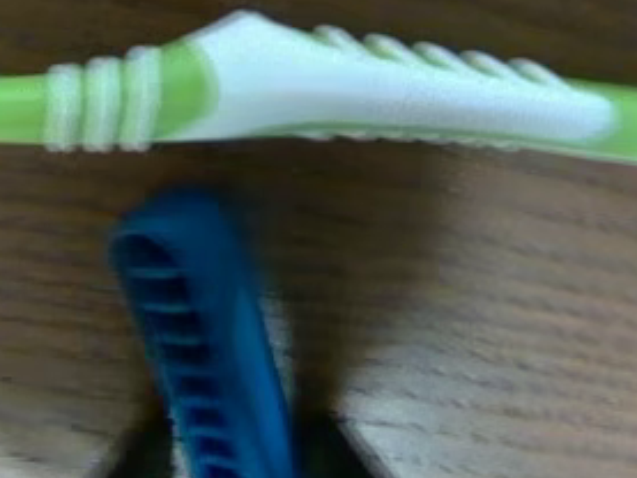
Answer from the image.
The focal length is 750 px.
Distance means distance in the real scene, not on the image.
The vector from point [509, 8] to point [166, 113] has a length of 3.7 cm.
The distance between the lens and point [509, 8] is 7.7 cm.
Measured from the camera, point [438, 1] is 7.6 cm away.
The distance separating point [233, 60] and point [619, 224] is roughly 5.1 cm.
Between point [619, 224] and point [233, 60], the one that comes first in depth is point [233, 60].
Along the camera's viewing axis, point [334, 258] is 8.7 cm out.
